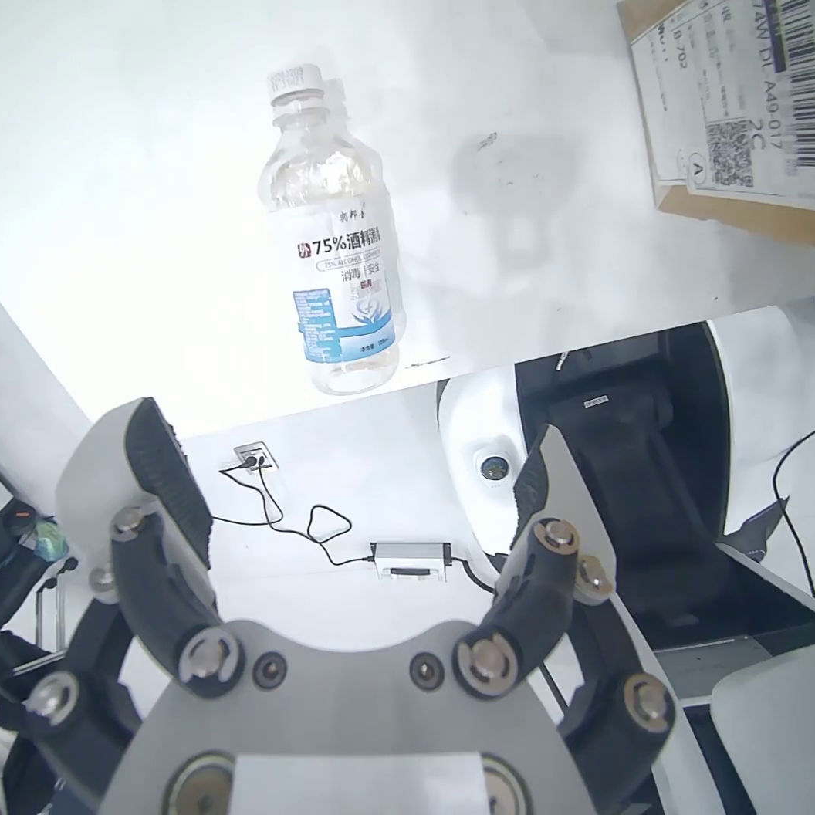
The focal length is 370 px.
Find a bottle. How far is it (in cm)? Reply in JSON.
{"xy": [322, 194], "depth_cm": 19.2}
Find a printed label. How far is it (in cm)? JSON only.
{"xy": [329, 245], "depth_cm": 20.2}
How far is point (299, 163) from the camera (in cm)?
19.2
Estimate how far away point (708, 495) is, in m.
0.618
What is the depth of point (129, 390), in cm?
35.3
